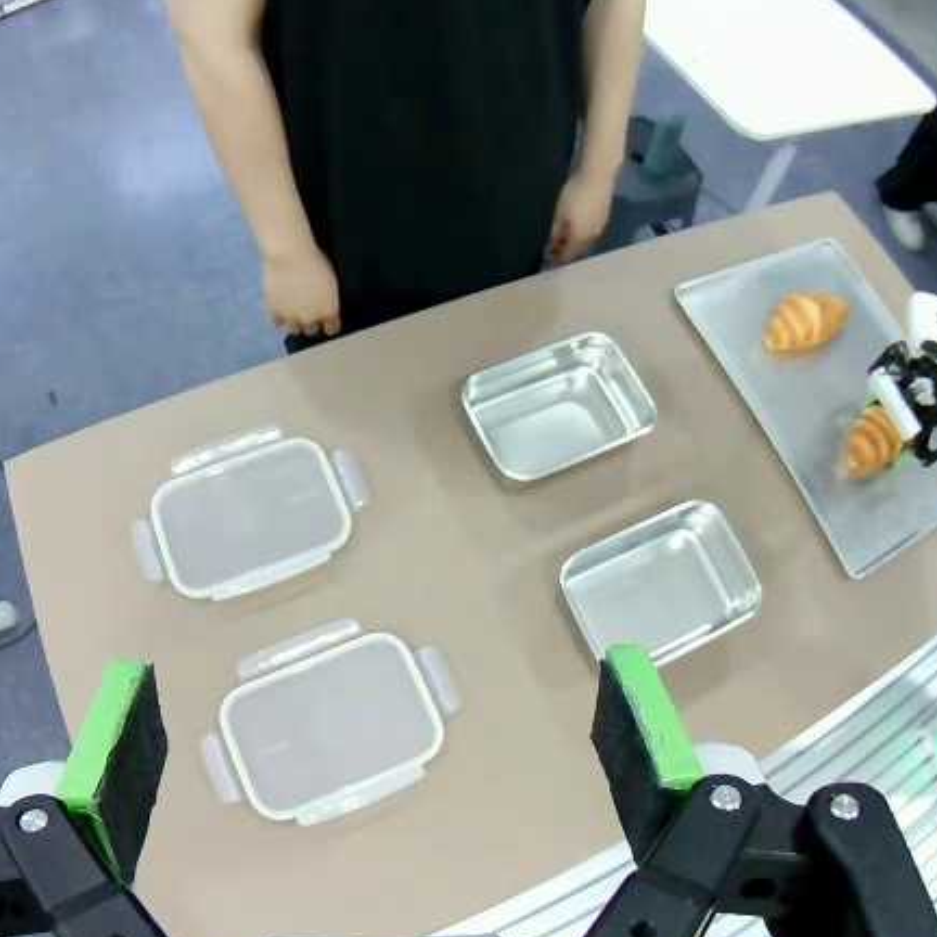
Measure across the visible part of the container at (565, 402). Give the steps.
True size ~ 12.4 cm
Edge pixels: (536, 353), (581, 461)
Size in the image = sqrt((581 - 536)**2 + (461 - 353)**2) = 117 px
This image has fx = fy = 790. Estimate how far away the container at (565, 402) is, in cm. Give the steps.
Distance from the camera = focal length * true size / size in the image = 790 * 12.4 / 117 = 83.7 cm
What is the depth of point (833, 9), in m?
1.264
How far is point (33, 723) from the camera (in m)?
1.524
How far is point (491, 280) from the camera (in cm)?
93.7
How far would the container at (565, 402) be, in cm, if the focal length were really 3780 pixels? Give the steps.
Distance from the camera = focal length * true size / size in the image = 3780 * 12.4 / 117 = 400.6 cm
